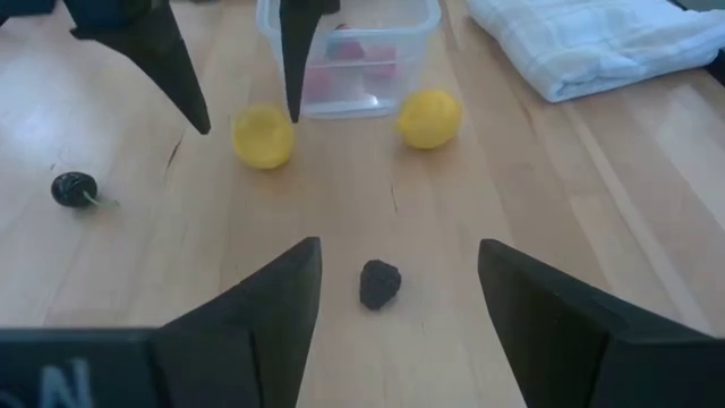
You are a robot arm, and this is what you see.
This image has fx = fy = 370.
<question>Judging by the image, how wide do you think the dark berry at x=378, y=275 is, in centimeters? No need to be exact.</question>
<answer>2</answer>
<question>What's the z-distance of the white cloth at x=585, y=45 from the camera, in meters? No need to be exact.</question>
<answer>0.31</answer>
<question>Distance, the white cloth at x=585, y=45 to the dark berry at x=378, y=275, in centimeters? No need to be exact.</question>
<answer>27</answer>
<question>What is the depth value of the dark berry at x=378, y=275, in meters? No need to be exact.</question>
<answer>0.21</answer>
